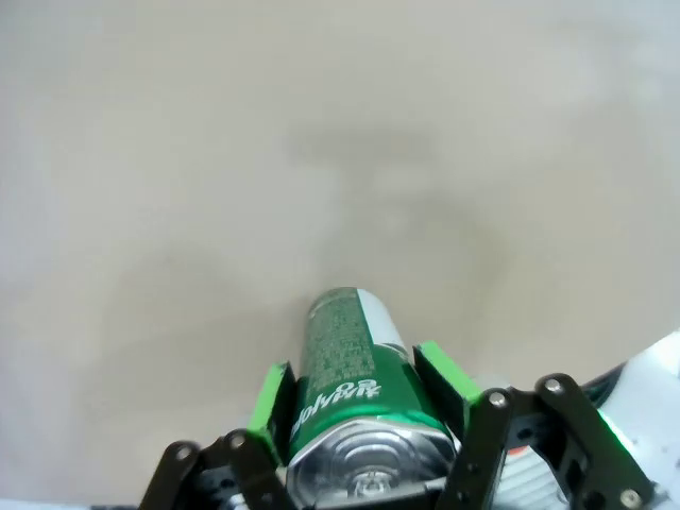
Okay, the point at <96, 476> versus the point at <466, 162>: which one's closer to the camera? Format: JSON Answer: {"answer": "point at <466, 162>"}
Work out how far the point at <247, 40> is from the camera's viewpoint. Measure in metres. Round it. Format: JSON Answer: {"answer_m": 0.19}
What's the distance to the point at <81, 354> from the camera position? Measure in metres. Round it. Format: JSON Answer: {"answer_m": 0.22}
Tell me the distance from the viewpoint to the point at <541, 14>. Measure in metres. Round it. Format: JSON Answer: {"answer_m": 0.20}
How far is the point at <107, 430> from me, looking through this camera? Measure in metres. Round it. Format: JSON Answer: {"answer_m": 0.24}
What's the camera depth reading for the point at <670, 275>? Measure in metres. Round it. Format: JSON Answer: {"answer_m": 0.25}
